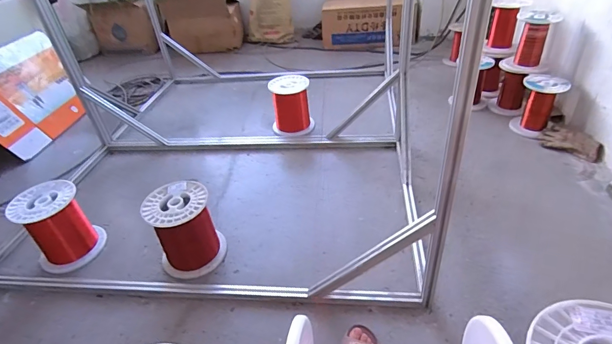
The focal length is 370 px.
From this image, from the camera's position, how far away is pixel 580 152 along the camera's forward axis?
1.41 metres

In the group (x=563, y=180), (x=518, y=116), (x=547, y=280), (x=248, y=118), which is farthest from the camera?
(x=248, y=118)

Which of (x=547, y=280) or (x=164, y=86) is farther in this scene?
(x=164, y=86)

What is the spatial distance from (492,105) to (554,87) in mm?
349

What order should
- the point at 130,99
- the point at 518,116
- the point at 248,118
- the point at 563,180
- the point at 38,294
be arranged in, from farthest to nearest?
the point at 130,99 > the point at 248,118 > the point at 518,116 > the point at 563,180 > the point at 38,294

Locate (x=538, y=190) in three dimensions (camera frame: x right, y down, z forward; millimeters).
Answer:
(817, 67, 1287)

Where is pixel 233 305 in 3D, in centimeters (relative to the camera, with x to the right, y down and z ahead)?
(-20.9, 38.2, 104.8)

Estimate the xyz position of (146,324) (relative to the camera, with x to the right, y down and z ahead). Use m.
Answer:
(-0.450, 0.430, 1.034)

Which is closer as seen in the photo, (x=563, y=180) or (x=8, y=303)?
(x=8, y=303)

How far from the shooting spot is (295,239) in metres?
1.26

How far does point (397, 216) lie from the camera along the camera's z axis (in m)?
1.27

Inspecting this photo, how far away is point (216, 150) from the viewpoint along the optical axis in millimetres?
1756

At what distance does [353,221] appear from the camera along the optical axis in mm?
1302

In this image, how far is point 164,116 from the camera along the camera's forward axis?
201.1 cm

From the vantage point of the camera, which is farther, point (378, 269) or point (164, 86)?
point (164, 86)

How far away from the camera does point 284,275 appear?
1150mm

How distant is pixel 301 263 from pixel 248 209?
12.63 inches

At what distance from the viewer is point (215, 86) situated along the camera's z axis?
2.31 m

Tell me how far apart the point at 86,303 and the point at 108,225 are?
0.35 metres

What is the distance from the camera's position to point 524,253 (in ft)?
3.60

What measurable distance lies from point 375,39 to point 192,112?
1.37 m

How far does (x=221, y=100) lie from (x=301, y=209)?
3.488ft

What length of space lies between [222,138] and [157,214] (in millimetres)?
770
